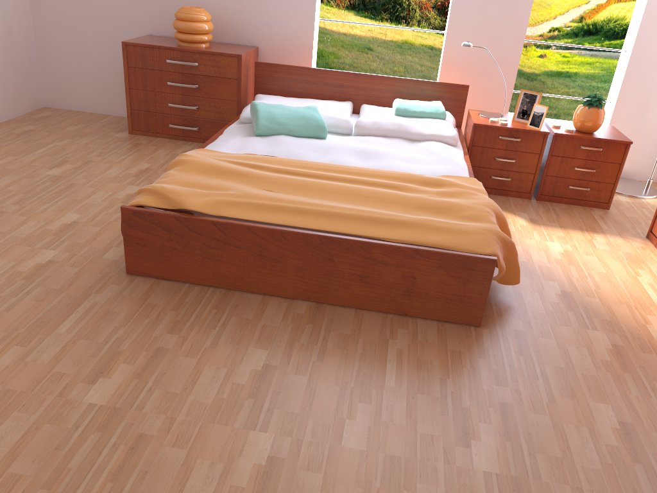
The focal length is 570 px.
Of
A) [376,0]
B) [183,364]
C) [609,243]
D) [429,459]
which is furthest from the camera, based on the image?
[376,0]

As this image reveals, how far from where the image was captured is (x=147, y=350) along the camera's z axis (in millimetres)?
1889

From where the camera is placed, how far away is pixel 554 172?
3.41m

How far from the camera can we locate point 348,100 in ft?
12.6

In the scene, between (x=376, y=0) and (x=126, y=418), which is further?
(x=376, y=0)

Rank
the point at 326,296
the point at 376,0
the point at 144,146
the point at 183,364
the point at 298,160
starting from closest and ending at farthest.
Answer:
the point at 183,364 → the point at 326,296 → the point at 298,160 → the point at 144,146 → the point at 376,0

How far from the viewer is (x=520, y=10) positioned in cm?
368

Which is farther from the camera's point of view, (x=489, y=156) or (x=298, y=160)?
(x=489, y=156)

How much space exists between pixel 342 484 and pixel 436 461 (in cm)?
28

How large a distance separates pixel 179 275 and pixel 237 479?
1.02 m

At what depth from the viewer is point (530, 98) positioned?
133 inches

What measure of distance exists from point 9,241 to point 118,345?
0.97m

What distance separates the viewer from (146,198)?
225cm

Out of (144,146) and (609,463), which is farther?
(144,146)

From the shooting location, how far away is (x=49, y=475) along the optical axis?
56.0 inches

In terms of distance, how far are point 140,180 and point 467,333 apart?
2.06m

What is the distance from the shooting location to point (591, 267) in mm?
2728

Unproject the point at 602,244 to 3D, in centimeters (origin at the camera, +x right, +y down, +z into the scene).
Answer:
(144, -1, 298)

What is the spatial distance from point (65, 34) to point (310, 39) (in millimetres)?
1820

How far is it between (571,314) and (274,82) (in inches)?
97.3

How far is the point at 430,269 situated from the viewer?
6.90 feet

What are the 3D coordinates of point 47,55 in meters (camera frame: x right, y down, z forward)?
(-2.11, -1.43, 4.27)

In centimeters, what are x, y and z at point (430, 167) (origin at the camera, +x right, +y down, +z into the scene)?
(52, -41, 292)
